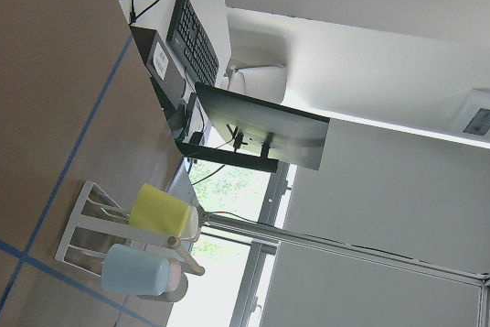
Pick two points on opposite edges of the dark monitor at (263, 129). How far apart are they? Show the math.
Actual size ≈ 31.1 cm
Edges: (207, 114), (323, 145)
Size in the image = sqrt((323 - 207)^2 + (145 - 114)^2) = 120 px
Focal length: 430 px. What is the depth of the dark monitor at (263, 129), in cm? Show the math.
Distance from the camera = focal length * actual size / size in the image = 430 * 31.1 / 120 = 111.4 cm
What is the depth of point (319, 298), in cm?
254.2
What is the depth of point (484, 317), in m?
1.24
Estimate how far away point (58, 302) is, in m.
0.68
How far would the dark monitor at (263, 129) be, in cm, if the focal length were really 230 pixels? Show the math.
Distance from the camera = focal length * actual size / size in the image = 230 * 31.1 / 120 = 59.6 cm
